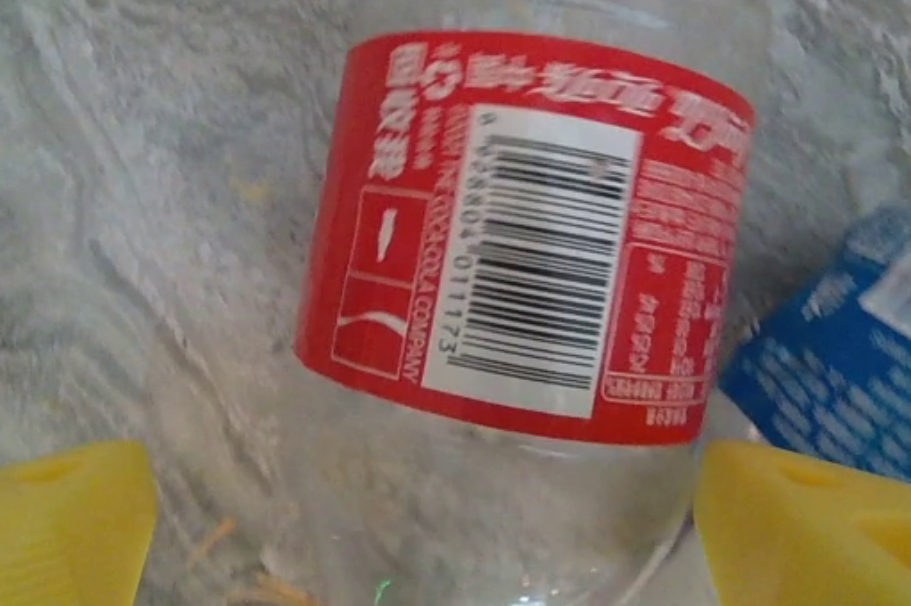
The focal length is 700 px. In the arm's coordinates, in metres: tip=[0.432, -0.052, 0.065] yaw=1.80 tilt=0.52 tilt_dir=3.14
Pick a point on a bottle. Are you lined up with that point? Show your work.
Bottle: at (514, 296)
Going straight down, the gripper lands at: (392, 407)
Gap right in the image ≈ 0.009 m
Gap up in the image ≈ 0.026 m
Image right, in the arm's axes = (cos(yaw), sin(yaw)) = (cos(1.80), sin(1.80)) = (-0.227, 0.974)
Image up, in the arm's axes = (-sin(yaw), cos(yaw)) = (-0.974, -0.227)
Move = gap right × image right + gap up × image up = 0.009 × (-0.227, 0.974) + 0.026 × (-0.974, -0.227) = (-0.027, 0.003) m
Target = tip + move = (0.432, -0.052) + (-0.027, 0.003) = (0.405, -0.049) m
Length of the move = √((-0.027)² + 0.003²) = 0.027 m
Lined up (within 0.02 m)? 0.027 ≥ 0.02, so no
